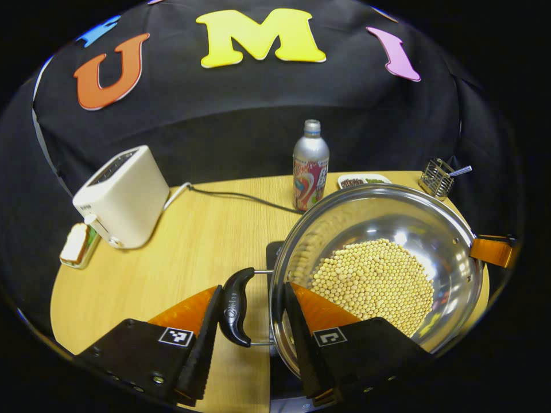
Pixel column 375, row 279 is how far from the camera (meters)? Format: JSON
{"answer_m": 0.18}

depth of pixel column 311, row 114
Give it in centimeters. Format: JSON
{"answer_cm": 45}

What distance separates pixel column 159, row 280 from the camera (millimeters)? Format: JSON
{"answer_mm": 229}

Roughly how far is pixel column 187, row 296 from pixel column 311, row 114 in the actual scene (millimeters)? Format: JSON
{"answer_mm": 551}

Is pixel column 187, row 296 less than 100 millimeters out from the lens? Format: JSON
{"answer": false}

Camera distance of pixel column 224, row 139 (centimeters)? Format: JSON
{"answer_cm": 47}

